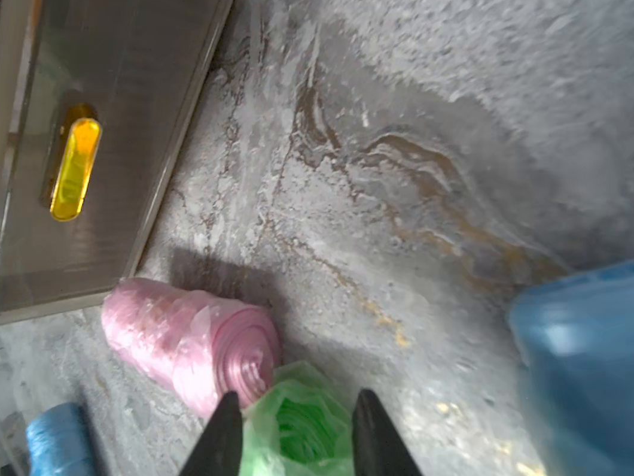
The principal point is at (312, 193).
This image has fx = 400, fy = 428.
**Question:** Please report the offset of the gold handle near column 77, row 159 from the fingertips as a signed x, y, z triple in centimeters along the camera axes x right, y down, z forward.
**Answer:** (-9.2, -6.1, 6.9)

